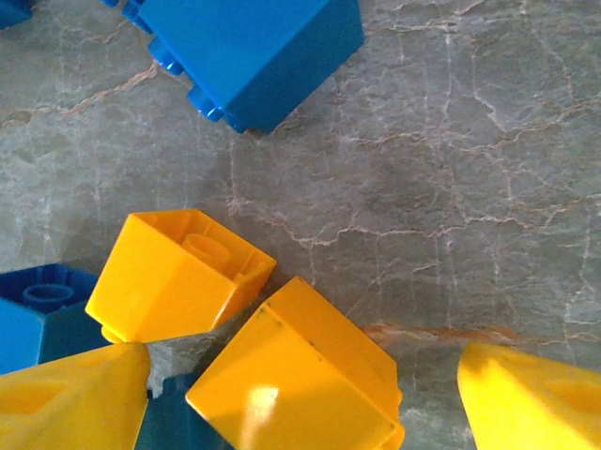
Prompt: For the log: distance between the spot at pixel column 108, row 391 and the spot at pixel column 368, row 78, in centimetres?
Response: Approximately 9.9 centimetres.

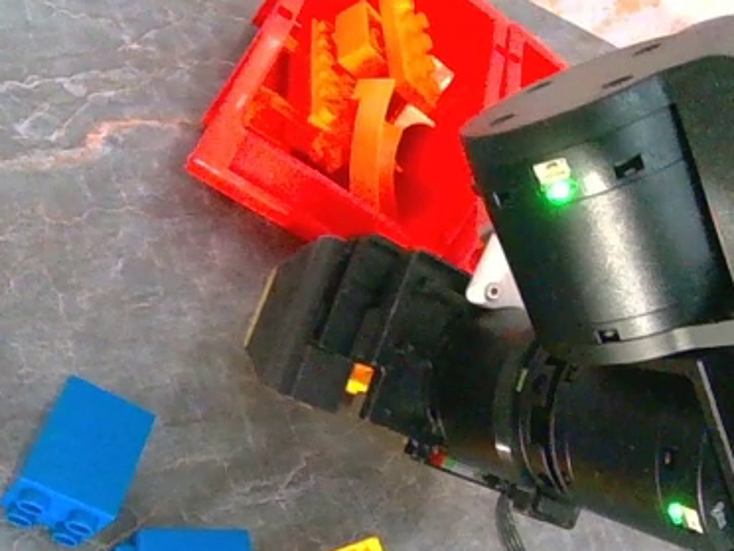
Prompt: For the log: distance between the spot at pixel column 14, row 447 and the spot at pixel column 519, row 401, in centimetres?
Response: Approximately 16.8 centimetres.

